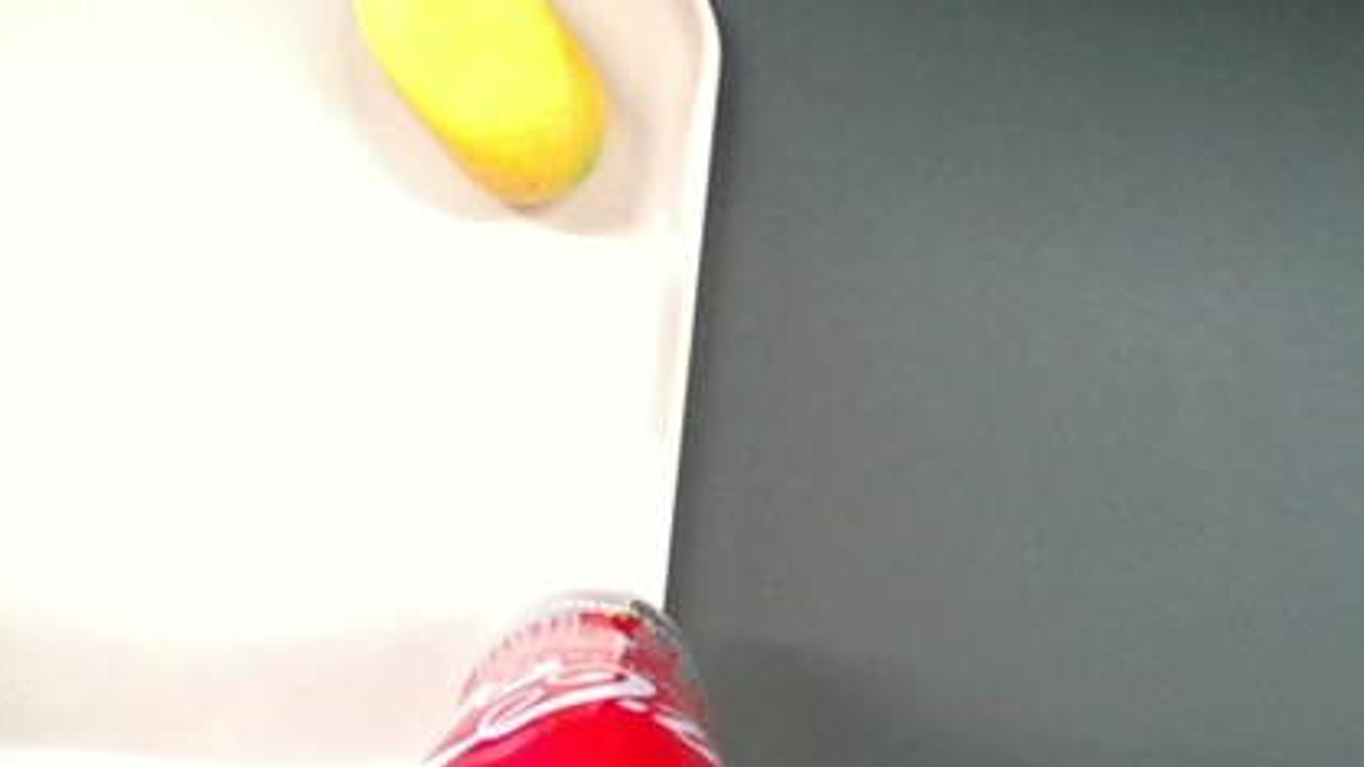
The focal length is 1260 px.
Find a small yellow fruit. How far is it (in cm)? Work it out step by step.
Pixel: (461, 27)
Opposite edges: (411, 108), (547, 2)
Apparent span = sqrt((547 - 411)^2 + (108 - 2)^2) = 172 px
Physical span ≈ 4.7 cm
Depth = focal length * physical span / apparent span = 1260 * 4.7 / 172 = 34.4 cm
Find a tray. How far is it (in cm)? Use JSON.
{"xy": [115, 419], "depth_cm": 38.6}
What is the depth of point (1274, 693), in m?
0.391
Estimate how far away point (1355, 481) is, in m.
0.384
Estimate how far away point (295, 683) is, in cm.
39.4
